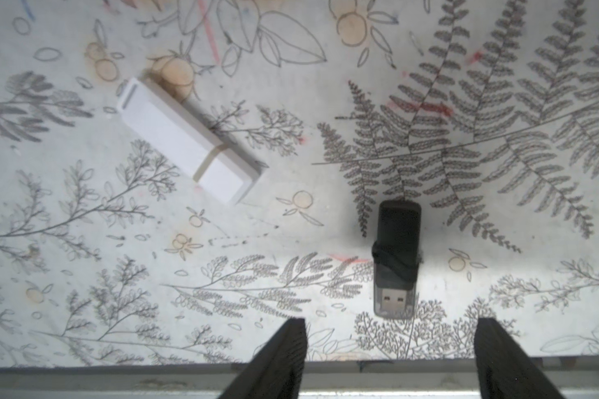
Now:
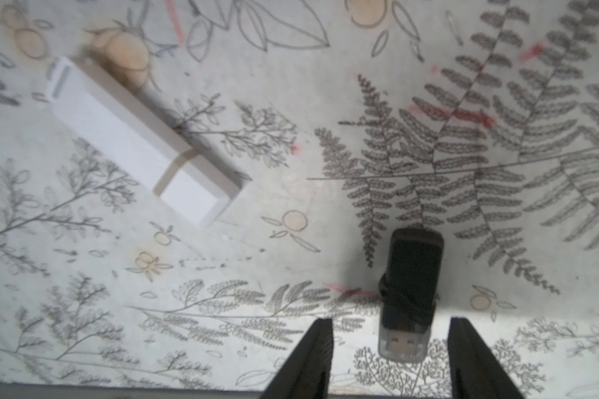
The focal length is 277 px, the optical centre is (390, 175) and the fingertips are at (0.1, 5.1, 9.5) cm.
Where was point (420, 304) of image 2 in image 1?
[406, 264]
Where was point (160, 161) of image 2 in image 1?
[200, 152]
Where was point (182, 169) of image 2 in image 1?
[216, 158]
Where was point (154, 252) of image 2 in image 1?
[188, 233]
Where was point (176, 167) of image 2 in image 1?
[212, 157]
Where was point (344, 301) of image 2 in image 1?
[344, 269]
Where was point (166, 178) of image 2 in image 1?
[203, 167]
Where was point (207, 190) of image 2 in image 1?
[235, 174]
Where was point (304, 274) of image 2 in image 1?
[310, 246]
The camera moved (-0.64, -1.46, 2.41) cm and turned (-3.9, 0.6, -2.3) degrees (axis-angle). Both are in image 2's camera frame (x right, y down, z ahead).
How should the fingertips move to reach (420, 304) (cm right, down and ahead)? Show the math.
Match in image 1: (406, 264)
Lens distortion: small
With the camera's turn undone = (406, 264) rotated by (3.9, -0.6, 2.3) degrees = (400, 244)
Disparity in y = 244 - 304 = -60 px
Pixels from centre = 244 - 175 = 69 px
Depth = (focal length * move down - pixels from centre * move ahead) / disparity = (277 * (-1.46) - 69 * 2.41) / (-60) = (-404.42 - 166.29) / (-60) = -570.71 / (-60) = 9.5 cm
Right of the camera ≈ 1.0 cm
Down from the camera ≈ 4.1 cm
From the fingertips = (right, down, depth) - fingertips = (1.0, 4.1, 9.5) - (0.1, 5.1, 9.5) = (0.9, -1.0, 0.0) cm
Is that point where the fingertips would close? yes
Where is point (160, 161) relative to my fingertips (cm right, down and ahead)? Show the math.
Match in image 1: (200, 152)
Lens distortion: small
With the camera's turn undone = (200, 152) rotated by (3.9, -0.6, 2.3) degrees = (195, 125)
Disparity in y = 125 - 161 = -36 px
Pixels from centre = 125 - 175 = -50 px
Depth = (focal length * move down - pixels from centre * move ahead) / disparity = (277 * (-1.46) - (-50) * 2.41) / (-36) = (-404.42 - (-120.5)) / (-36) = -283.92 / (-36) = 7.9 cm
Right of the camera = (x - centre x) * depth / focal length = (160 - 390) * 7.9 / 277 = -6.6 cm
Down from the camera = (y - centre y) * depth / focal length = (161 - 175) * 7.9 / 277 = -0.4 cm
From the fingertips = (right, down, depth) - fingertips = (-6.6, -0.4, 7.9) - (0.1, 5.1, 9.5) = (-6.7, -5.5, -1.6) cm
Is that point where the fingertips would close? no
